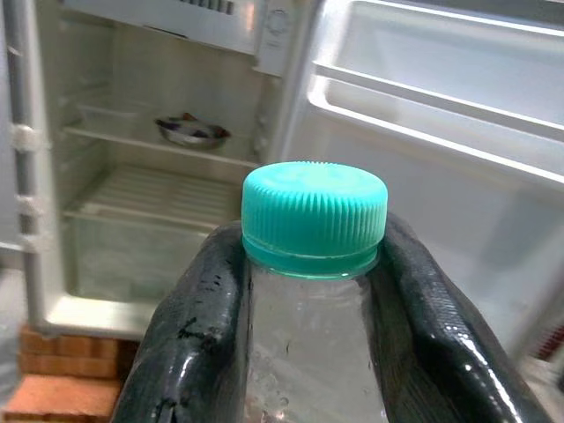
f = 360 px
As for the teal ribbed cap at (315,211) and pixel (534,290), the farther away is pixel (534,290).
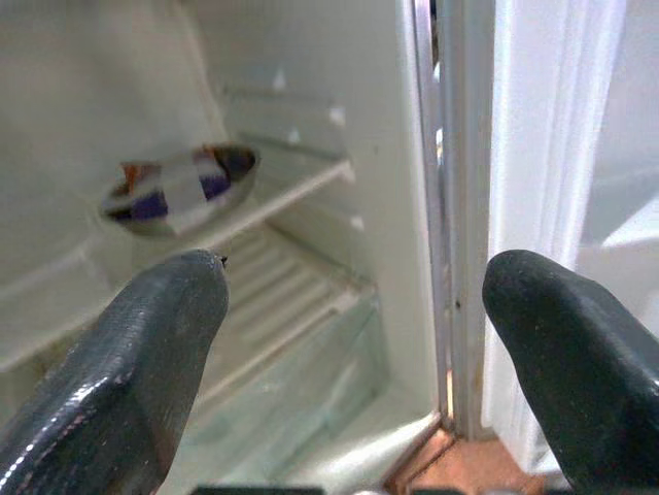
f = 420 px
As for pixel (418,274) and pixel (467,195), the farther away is pixel (418,274).
